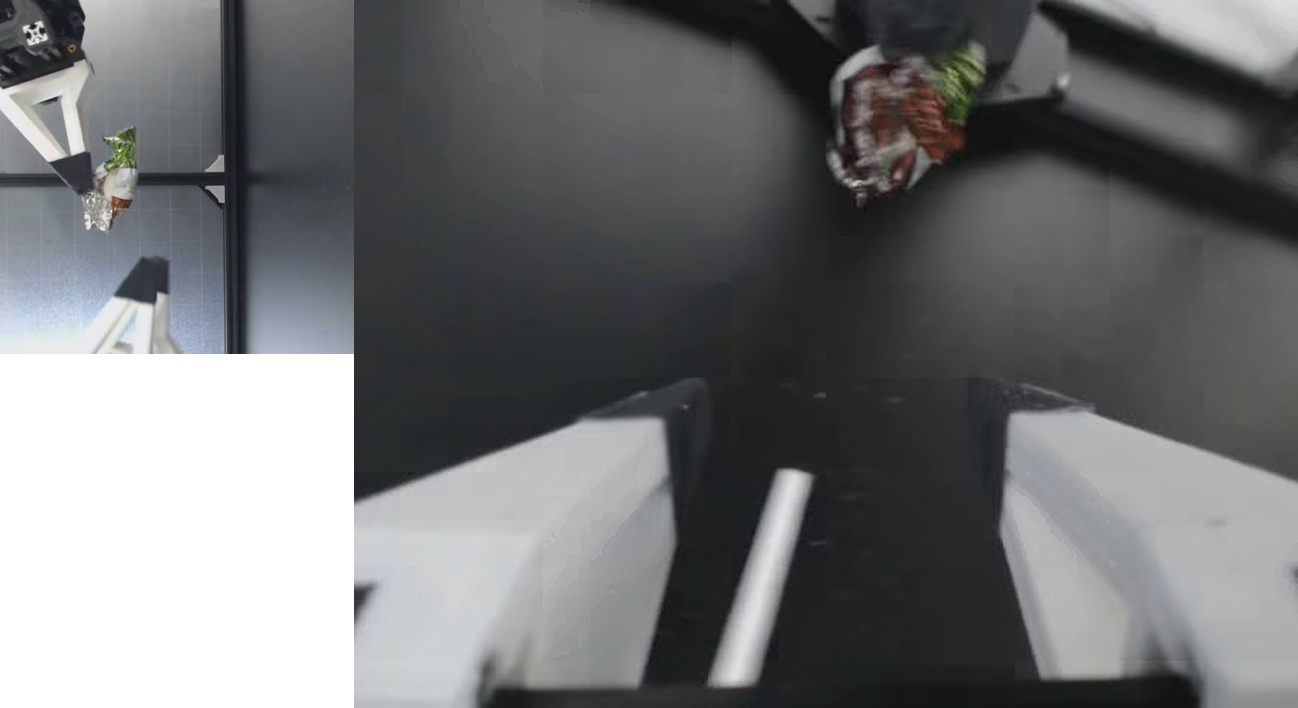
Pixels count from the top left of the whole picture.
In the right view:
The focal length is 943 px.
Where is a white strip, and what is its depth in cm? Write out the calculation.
Pixel: (764, 567)
Endpoints: (742, 574), (784, 587)
Size in the image = sqrt((784 - 742)^2 + (587 - 574)^2) = 44 px
Physical size: about 1.5 cm
Depth = focal length * physical size / size in the image = 943 * 1.5 / 44 = 32.1 cm
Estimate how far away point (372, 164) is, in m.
0.421
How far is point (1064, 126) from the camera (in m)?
0.615
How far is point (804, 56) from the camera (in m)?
0.594
